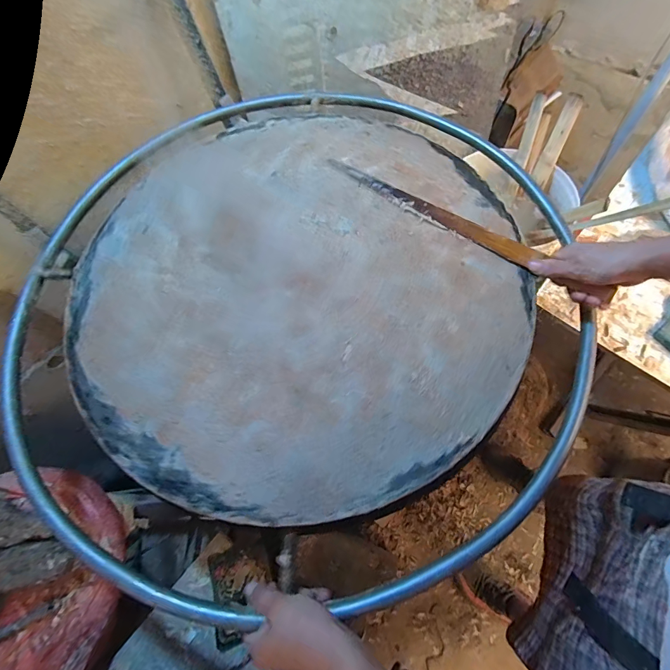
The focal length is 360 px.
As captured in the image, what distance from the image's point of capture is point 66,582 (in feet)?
1.674

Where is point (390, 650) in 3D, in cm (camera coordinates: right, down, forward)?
(15.9, 89.8, 102.6)

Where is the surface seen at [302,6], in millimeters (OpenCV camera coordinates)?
(-61, -638, 715)

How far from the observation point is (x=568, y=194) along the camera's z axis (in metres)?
0.768

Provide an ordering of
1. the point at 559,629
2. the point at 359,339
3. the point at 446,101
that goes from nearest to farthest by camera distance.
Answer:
the point at 359,339, the point at 559,629, the point at 446,101

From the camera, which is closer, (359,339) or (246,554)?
(359,339)

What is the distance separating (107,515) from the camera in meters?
0.576

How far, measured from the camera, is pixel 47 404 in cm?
90.7

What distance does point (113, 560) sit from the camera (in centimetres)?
40.7

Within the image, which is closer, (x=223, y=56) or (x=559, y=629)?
(x=559, y=629)

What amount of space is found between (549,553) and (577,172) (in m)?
1.620

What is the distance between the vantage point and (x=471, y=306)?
47.4cm

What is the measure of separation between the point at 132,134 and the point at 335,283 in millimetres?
581

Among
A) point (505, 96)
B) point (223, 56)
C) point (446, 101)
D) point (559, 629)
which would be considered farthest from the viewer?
point (505, 96)

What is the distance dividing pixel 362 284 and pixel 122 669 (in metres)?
0.659

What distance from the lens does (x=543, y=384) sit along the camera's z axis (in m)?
1.042

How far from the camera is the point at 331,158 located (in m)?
0.598

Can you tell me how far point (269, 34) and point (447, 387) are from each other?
786 mm

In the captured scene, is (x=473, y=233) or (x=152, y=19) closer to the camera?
(x=473, y=233)

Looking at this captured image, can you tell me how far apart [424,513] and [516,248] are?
3.101 ft

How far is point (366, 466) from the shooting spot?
1.336 feet

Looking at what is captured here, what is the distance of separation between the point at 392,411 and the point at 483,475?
0.937 metres

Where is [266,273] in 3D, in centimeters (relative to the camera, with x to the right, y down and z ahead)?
(-9.5, -8.6, 51.9)
